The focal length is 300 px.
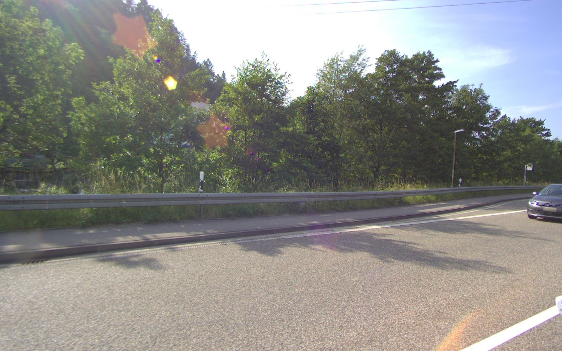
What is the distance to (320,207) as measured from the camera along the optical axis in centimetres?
1093

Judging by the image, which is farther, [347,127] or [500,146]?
[500,146]

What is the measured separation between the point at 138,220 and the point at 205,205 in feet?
6.16

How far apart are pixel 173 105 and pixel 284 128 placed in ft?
23.2

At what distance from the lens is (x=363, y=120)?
23970mm

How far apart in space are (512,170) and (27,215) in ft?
149

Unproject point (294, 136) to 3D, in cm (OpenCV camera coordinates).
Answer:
(72, -196, 1571)

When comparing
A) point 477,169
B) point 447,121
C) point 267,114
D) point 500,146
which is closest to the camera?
point 267,114

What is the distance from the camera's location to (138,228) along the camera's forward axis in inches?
273

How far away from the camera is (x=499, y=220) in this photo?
10.8m

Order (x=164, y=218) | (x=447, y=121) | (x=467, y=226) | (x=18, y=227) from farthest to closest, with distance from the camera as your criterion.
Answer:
(x=447, y=121) → (x=467, y=226) → (x=164, y=218) → (x=18, y=227)

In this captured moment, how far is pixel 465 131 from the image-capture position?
3114cm

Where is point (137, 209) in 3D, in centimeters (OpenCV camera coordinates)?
(-366, 84, 761)

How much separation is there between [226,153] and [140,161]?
366cm

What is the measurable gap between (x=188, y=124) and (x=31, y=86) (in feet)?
41.9

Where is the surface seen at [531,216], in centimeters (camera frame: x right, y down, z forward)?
(1016, 162, 1221)

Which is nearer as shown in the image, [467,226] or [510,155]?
[467,226]

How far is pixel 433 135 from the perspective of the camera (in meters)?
26.4

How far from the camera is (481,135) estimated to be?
111 ft

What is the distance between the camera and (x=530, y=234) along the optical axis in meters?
8.30

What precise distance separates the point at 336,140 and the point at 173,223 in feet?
60.2

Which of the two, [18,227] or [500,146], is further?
[500,146]

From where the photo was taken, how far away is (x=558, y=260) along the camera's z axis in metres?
5.75
